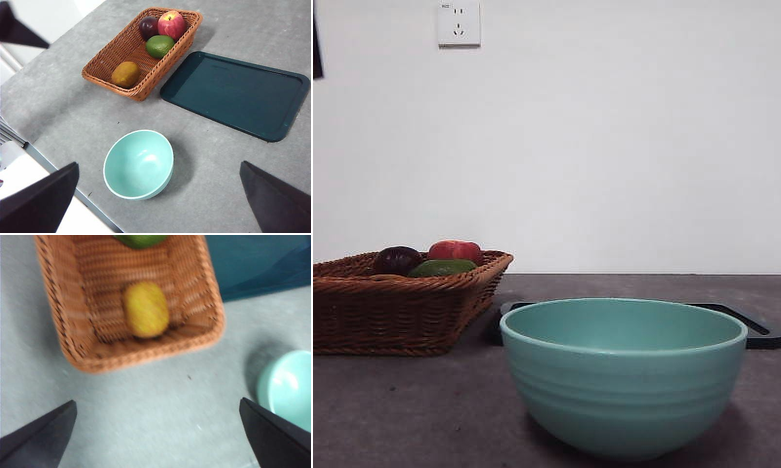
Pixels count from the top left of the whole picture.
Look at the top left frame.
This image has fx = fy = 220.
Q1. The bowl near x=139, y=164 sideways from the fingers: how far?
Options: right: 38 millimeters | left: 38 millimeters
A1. left: 38 millimeters

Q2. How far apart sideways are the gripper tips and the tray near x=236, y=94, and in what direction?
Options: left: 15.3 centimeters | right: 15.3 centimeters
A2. right: 15.3 centimeters

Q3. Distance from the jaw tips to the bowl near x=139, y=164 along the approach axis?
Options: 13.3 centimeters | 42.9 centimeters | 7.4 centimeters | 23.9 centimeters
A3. 23.9 centimeters

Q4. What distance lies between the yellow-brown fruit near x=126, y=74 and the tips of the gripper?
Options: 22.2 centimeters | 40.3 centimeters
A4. 40.3 centimeters

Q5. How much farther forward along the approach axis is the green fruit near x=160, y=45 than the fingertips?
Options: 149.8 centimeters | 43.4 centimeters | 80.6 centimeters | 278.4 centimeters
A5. 43.4 centimeters

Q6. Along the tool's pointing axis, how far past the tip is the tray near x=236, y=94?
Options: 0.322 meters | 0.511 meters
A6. 0.322 meters

